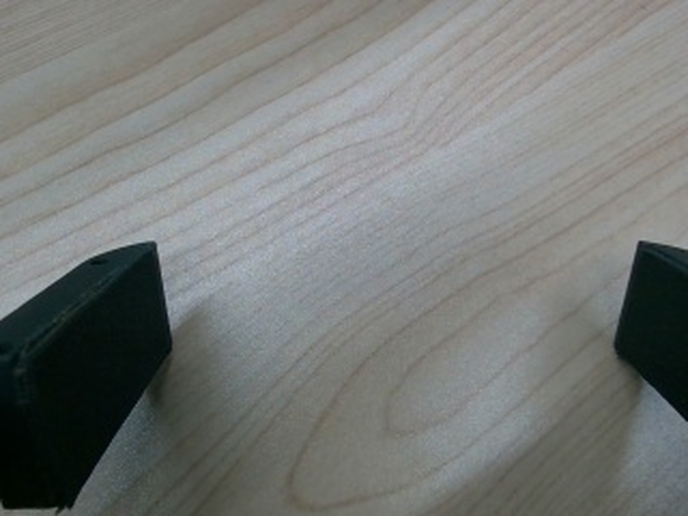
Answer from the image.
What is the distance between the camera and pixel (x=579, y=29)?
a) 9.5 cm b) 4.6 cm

a)

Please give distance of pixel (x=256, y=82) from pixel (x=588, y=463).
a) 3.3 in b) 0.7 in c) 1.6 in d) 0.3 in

a)

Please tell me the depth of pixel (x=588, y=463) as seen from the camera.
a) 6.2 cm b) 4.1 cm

a)

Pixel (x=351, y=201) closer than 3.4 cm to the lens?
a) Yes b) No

b)

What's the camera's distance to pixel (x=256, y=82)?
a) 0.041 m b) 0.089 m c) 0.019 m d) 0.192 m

b)

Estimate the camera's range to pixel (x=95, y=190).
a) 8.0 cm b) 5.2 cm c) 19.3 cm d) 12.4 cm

a)

